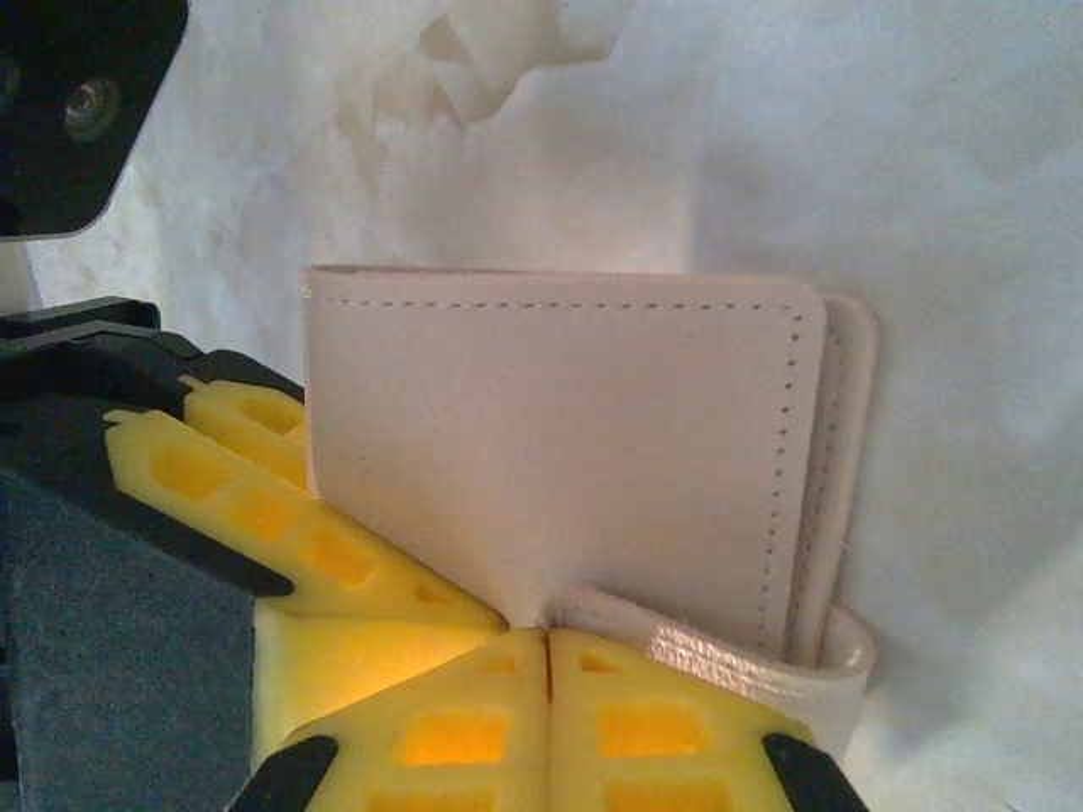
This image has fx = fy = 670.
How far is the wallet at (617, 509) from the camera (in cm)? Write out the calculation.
Actual size ≈ 7.3 cm
Edges: (330, 503), (848, 515)
Size in the image = √((848 - 330)² + (515 - 503)²) = 518 px
Depth = focal length · actual size / size in the image = 670 · 7.3 / 518 = 9.4 cm
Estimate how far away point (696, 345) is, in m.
0.080
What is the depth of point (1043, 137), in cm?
6.5
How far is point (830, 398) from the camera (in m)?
0.084
